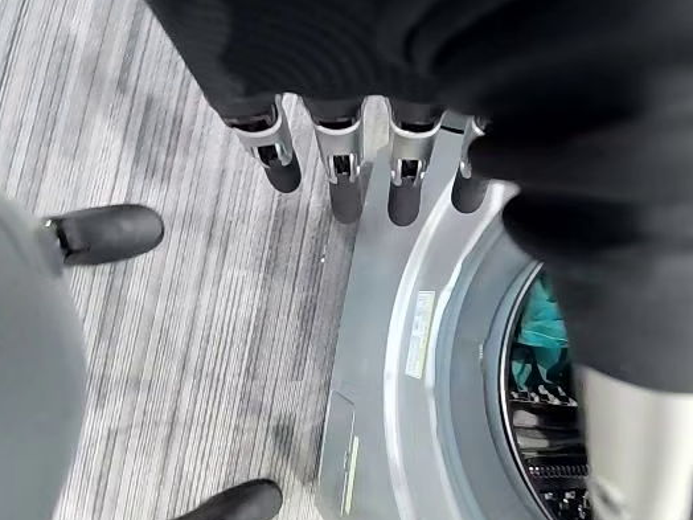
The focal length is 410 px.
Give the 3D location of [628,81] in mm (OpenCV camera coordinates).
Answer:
(32, -20, 45)

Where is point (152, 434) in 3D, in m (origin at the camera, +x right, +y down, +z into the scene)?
(-0.246, 0.224, 0.546)

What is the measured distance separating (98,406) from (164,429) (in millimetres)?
81

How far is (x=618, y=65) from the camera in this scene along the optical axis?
0.044 meters

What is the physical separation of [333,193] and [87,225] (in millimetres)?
446

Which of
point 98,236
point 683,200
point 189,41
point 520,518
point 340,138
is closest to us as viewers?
point 683,200

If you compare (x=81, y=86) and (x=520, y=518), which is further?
(x=81, y=86)

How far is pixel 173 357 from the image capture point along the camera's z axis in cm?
55.7

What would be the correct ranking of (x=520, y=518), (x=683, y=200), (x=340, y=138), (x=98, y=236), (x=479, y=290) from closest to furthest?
1. (x=683, y=200)
2. (x=340, y=138)
3. (x=520, y=518)
4. (x=479, y=290)
5. (x=98, y=236)

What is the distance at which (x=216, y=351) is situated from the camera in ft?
1.883

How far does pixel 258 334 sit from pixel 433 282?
11.34 inches

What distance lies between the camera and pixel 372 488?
0.442 meters

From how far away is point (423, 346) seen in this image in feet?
1.334

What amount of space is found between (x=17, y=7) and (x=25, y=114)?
124 millimetres

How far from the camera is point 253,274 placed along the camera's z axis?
594 mm

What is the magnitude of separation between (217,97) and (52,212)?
526 millimetres

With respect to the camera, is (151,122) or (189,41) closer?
(189,41)

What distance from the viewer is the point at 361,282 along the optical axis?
1.901 ft

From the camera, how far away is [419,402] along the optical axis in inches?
15.43

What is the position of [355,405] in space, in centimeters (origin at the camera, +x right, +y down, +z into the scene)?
(1.1, 18.6, 51.9)

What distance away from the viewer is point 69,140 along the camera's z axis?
52.8 centimetres

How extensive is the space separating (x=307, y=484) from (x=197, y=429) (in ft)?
0.589

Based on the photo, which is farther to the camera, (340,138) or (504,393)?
(504,393)
